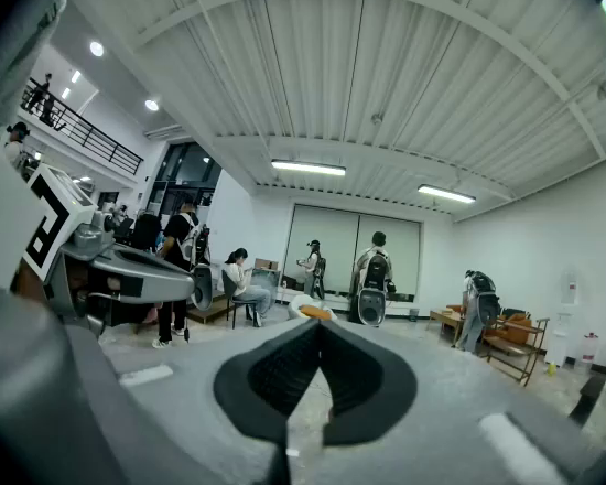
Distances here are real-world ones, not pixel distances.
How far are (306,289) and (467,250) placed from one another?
4.097 metres

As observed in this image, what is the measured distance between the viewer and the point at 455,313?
2.376m

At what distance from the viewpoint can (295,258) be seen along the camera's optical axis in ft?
13.937

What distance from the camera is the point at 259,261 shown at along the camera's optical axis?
406.5 centimetres

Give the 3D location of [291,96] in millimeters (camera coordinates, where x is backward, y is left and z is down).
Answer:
(-1520, 164, -1646)

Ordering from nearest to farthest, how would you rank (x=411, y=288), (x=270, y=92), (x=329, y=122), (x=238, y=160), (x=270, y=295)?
(x=270, y=92) → (x=329, y=122) → (x=270, y=295) → (x=238, y=160) → (x=411, y=288)

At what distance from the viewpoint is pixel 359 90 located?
1281 mm

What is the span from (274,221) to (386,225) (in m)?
2.914

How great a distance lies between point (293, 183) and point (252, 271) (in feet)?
7.430

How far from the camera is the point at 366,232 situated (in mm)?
4107

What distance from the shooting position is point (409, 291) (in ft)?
12.357

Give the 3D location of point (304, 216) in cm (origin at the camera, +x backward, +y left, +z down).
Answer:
(-435.6, -4.0, -68.3)

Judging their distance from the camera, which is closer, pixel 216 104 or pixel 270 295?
pixel 216 104

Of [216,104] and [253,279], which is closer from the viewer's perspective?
[216,104]

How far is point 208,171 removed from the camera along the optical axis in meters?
5.041

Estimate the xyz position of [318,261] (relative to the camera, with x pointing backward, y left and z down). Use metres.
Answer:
(-3.799, -0.363, 0.444)

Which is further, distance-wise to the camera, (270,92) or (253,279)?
(253,279)

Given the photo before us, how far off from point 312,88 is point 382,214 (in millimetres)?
3339

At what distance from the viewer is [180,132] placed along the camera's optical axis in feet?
16.322

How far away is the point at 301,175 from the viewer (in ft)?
11.415

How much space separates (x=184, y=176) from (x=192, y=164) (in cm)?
51.6

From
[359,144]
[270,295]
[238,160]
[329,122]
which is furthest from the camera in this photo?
[238,160]

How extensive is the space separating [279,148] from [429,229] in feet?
13.413
